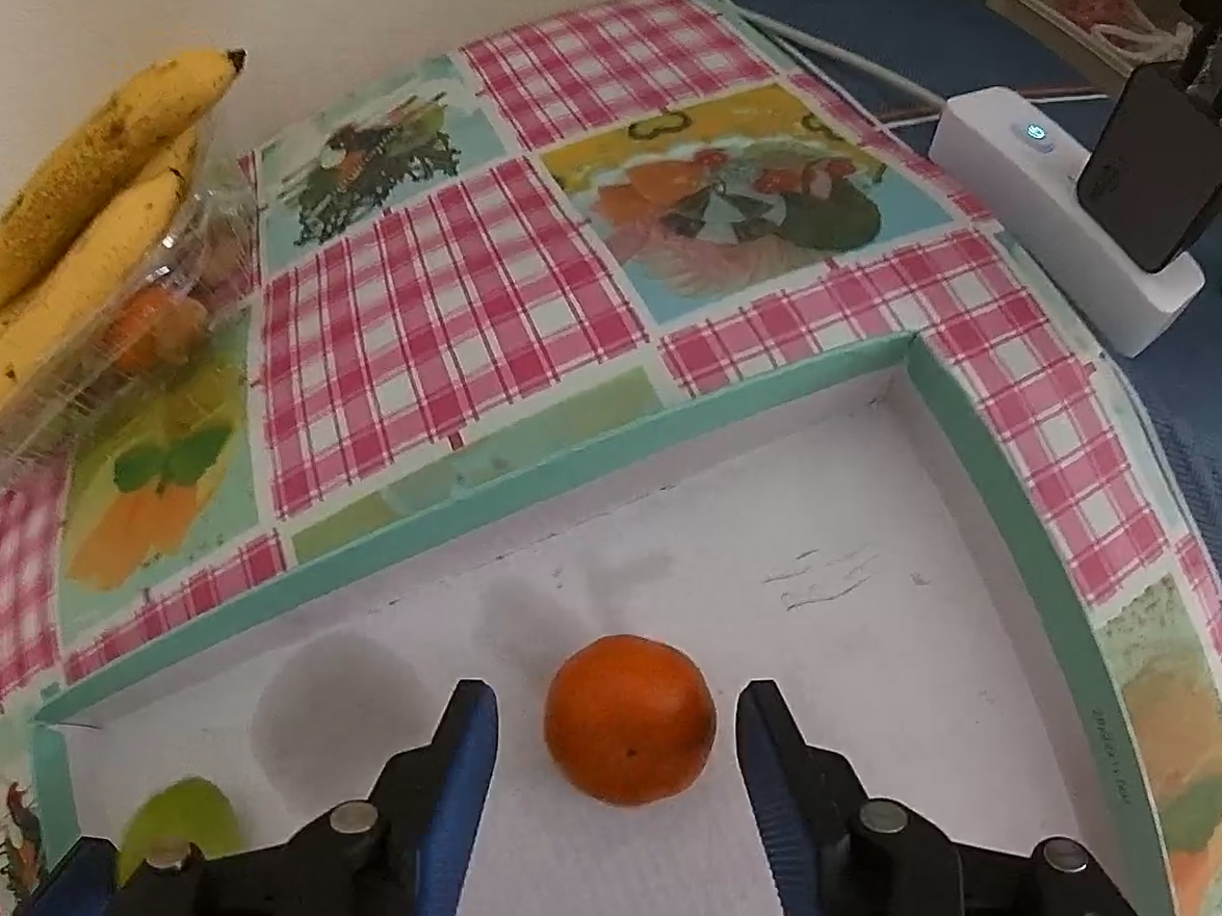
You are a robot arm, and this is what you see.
How wide do my fingers need to spread to hold the small orange @ (628, 708)? (Unit: centimetres) Round it.

approx. 3 cm

Tell me how far into the scene the small orange @ (628, 708) sits, measured from the camera. (Unit: centimetres) Round it.

approx. 12 cm

From this vantage point, how far off is the green fruit @ (189, 811)? (Unit: centimetres) Round it.

approx. 12 cm

